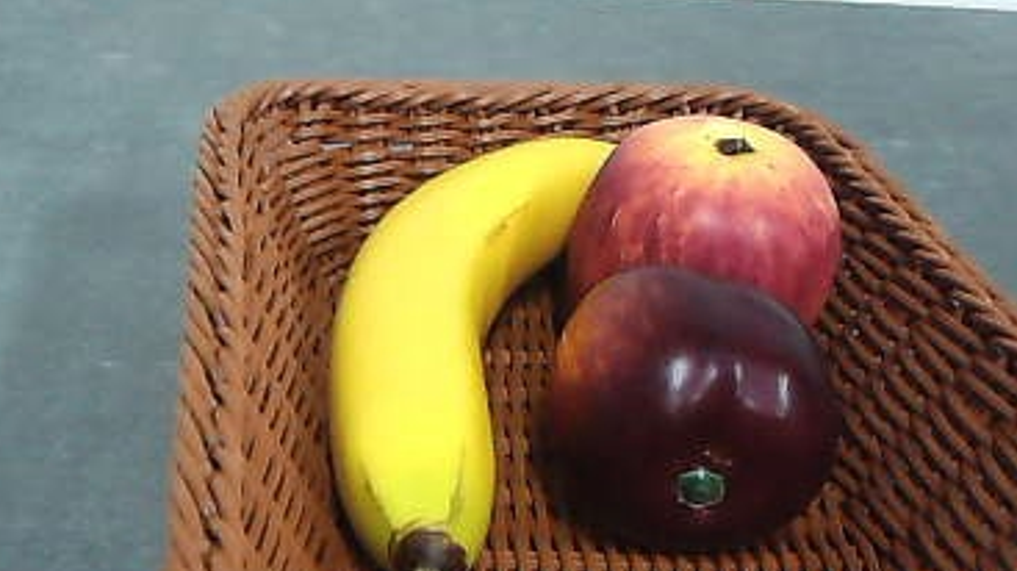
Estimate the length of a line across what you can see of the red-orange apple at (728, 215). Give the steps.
Physical size ≈ 6.6 cm
Edges: (583, 200), (839, 227)
Size in pixels = √((839 − 583)² + (227 − 200)²) = 257 px
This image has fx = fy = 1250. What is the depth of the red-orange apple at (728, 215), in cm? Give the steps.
Distance from the camera = focal length × physical size ÷ size in pixels = 1250 × 6.6 ÷ 257 = 32.1 cm
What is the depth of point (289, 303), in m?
0.34
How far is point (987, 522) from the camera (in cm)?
27.5
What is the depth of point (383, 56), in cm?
60.7
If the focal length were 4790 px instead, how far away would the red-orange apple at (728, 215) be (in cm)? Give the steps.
Distance from the camera = focal length × physical size ÷ size in pixels = 4790 × 6.6 ÷ 257 = 123.0 cm
